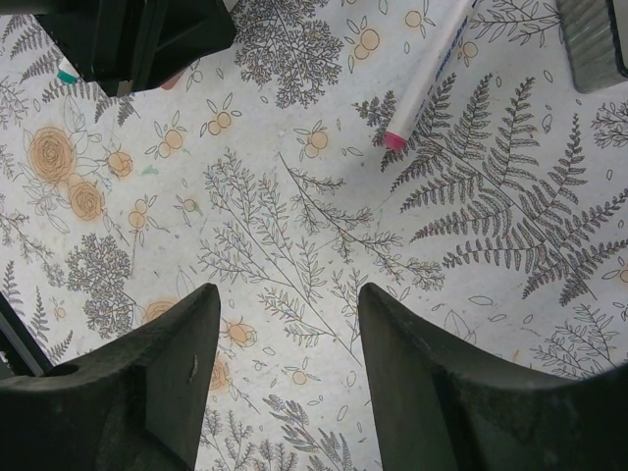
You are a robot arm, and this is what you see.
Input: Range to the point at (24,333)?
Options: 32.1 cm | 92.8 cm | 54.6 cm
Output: 32.1 cm
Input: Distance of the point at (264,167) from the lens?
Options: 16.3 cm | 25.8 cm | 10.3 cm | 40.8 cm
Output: 25.8 cm
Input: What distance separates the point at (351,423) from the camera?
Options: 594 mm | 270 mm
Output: 270 mm
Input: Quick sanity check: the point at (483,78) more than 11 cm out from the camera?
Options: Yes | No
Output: Yes
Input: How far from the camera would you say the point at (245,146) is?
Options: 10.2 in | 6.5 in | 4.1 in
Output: 10.2 in
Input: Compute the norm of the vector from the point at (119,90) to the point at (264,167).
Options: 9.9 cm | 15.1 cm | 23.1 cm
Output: 9.9 cm
